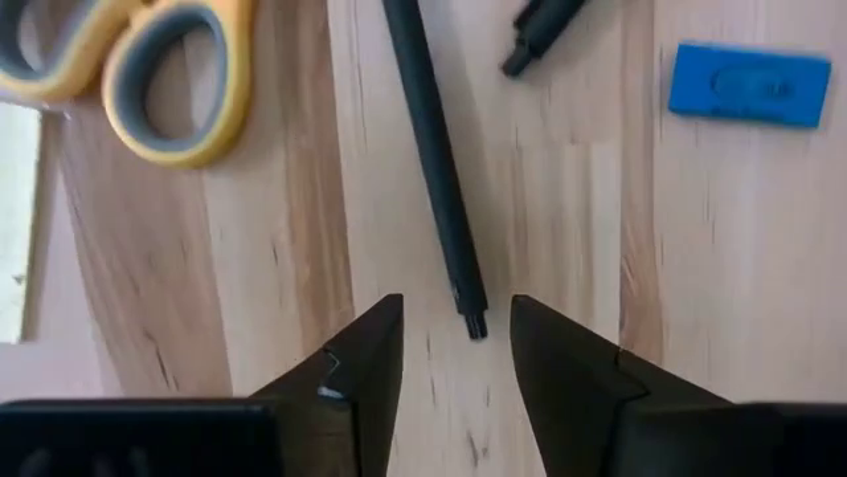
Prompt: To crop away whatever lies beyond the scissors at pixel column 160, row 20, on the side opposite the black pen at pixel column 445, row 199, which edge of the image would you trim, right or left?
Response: Left

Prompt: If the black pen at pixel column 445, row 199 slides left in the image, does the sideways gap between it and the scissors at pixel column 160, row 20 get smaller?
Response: Yes

